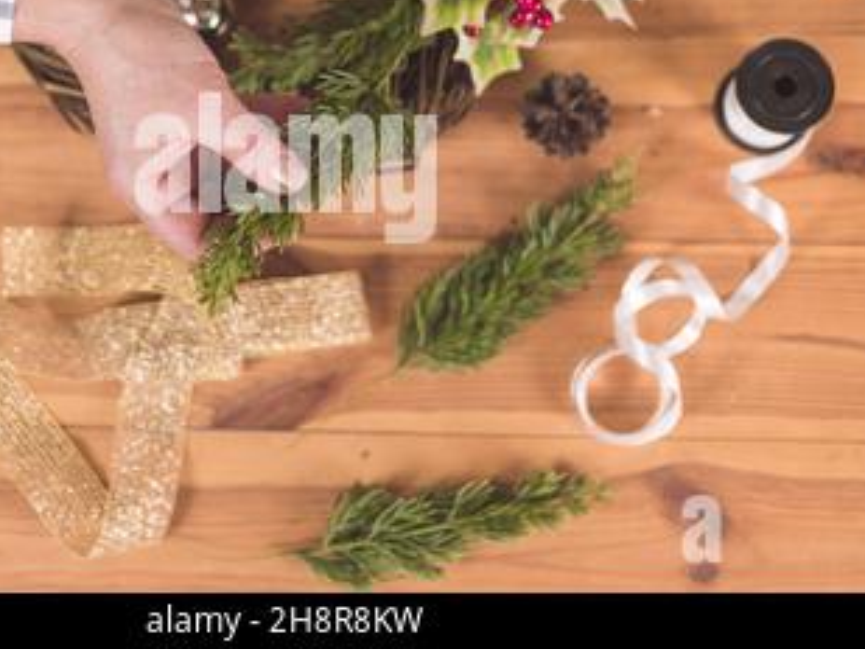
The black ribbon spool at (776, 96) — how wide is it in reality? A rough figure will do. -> 6 cm
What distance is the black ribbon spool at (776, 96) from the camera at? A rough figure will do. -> 101 cm
